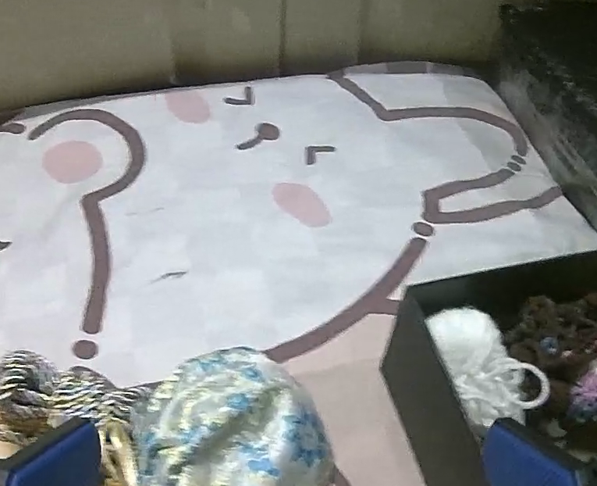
Point (x=576, y=134) sits 15.9 inches from the camera.
Point (x=154, y=26) is at a depth of 17.2 inches.
Point (x=439, y=349) and point (x=467, y=387) sit about 1.2 inches from each other.
